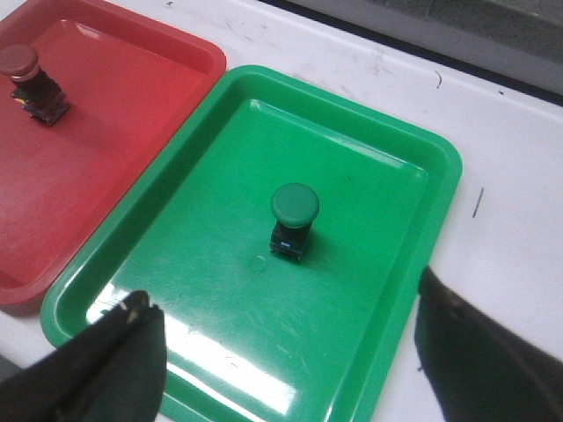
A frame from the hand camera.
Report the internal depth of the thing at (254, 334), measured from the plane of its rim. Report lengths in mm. about 29 mm
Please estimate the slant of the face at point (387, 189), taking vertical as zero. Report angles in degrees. about 89°
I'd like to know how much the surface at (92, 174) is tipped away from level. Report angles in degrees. about 1°
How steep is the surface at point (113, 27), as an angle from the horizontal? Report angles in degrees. about 71°
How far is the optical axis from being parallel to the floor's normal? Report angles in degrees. about 29°
